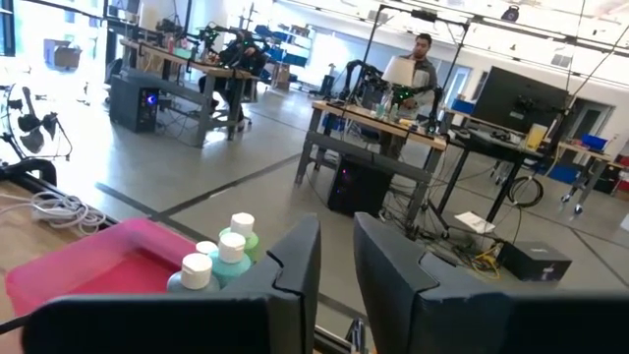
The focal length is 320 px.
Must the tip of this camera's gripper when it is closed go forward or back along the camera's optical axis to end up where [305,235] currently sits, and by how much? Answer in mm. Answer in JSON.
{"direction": "back", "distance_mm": 23}

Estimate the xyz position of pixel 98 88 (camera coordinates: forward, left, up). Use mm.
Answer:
(4020, 2712, 1089)

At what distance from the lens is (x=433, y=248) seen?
272.0cm

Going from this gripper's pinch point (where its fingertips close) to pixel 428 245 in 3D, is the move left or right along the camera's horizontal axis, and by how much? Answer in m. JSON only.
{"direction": "right", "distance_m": 0.982}

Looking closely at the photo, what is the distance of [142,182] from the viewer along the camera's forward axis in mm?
2469

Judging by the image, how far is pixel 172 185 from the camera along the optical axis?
256.2cm

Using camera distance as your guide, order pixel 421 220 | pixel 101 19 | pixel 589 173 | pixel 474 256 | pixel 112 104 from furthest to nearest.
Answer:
pixel 589 173 > pixel 101 19 > pixel 112 104 > pixel 421 220 > pixel 474 256

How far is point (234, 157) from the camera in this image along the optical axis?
345.9 centimetres

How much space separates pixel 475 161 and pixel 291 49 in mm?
3581

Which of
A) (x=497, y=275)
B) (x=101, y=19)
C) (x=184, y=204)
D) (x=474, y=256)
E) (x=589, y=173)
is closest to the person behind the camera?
(x=184, y=204)

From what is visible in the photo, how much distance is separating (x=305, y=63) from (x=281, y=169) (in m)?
2.32

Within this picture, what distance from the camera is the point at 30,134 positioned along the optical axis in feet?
6.81

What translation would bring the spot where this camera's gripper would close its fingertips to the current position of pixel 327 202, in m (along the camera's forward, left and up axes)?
(2.824, -0.127, -0.237)

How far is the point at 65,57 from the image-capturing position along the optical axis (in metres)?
3.96

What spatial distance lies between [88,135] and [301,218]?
2.19 m

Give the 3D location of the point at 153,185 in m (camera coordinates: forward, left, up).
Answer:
(2.483, 1.237, -0.088)

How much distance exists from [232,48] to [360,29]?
6.833 ft

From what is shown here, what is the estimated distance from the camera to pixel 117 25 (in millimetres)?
3717

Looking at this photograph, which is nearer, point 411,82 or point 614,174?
point 411,82

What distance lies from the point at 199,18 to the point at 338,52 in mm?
2057

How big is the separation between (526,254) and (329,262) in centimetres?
171.2

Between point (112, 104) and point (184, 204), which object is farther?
point (112, 104)

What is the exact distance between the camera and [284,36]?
501.4 centimetres

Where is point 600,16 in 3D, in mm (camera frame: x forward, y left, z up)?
(3993, -3626, 1980)

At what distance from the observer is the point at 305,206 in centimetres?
283.4

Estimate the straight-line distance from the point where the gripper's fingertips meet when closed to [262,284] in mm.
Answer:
53
